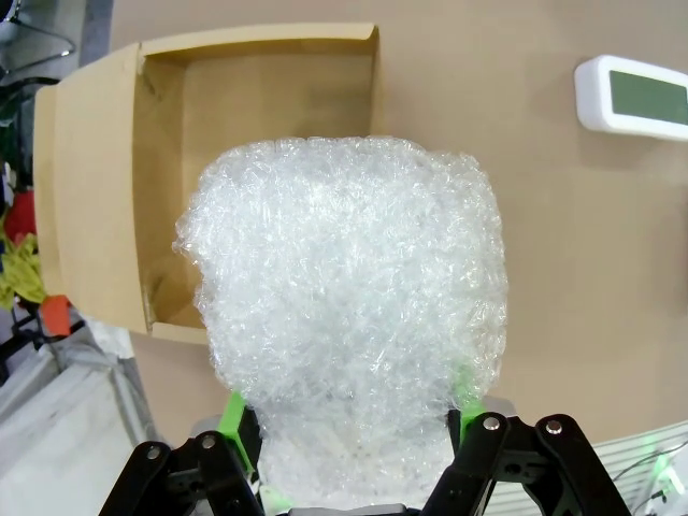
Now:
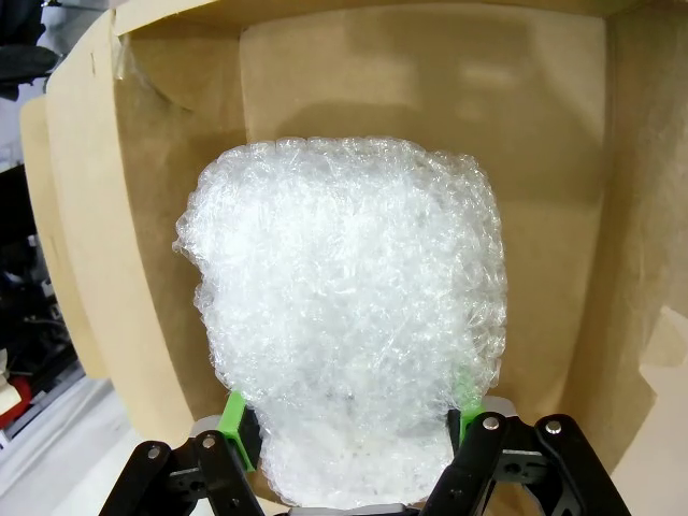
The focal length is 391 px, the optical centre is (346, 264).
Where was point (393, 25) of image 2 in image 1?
[263, 65]
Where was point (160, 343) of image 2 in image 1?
[129, 207]
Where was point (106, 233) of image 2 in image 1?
[112, 148]
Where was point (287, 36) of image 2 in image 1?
[211, 68]
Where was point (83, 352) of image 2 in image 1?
[47, 269]
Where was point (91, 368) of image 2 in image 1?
[50, 283]
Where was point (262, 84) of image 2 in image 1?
[195, 92]
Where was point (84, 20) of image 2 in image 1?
[33, 42]
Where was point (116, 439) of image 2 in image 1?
[31, 441]
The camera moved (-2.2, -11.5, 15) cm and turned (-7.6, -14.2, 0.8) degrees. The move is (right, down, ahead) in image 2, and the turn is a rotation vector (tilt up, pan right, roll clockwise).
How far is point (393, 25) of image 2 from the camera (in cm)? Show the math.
Same point in image 1: (263, 65)
Lens distortion: too large to triangulate
Depth ≈ 15.3 cm
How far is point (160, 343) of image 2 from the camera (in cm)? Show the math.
Same point in image 1: (129, 207)
Lens distortion: too large to triangulate
Depth ≈ 15.0 cm
